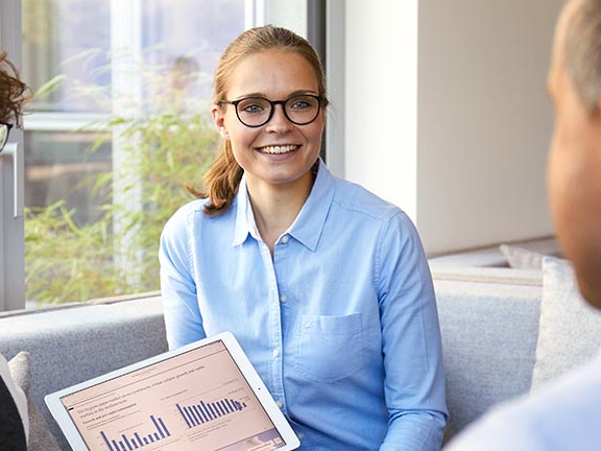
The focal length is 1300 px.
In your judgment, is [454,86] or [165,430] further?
[454,86]

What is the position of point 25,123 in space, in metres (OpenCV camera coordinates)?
(-0.73, -0.27, 3.41)

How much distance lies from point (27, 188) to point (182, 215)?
69 cm

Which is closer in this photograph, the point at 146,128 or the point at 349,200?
the point at 349,200

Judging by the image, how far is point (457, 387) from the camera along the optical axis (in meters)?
3.47

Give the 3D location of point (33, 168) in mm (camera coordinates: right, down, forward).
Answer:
(-711, -152, 3432)

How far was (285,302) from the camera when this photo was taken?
2.69 m

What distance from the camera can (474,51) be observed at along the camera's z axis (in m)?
4.46

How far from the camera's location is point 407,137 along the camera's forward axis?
422cm

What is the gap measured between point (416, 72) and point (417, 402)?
183cm

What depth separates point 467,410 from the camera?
3455 mm

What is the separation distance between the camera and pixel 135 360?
3.09 metres

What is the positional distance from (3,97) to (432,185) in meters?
2.41

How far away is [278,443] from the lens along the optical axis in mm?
2480

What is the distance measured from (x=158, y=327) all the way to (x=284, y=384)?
633mm

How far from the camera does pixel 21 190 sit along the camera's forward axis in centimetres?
328

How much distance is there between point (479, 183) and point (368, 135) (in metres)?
0.46

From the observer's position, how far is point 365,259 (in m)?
2.64

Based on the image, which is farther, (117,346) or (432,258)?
(432,258)

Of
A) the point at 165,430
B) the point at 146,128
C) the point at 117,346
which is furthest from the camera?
the point at 146,128

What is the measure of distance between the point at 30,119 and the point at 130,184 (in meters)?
0.46

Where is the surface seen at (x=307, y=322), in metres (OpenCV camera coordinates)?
(0.01, 0.20, 2.65)

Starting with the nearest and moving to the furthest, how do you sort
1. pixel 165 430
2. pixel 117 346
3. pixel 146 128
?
1. pixel 165 430
2. pixel 117 346
3. pixel 146 128
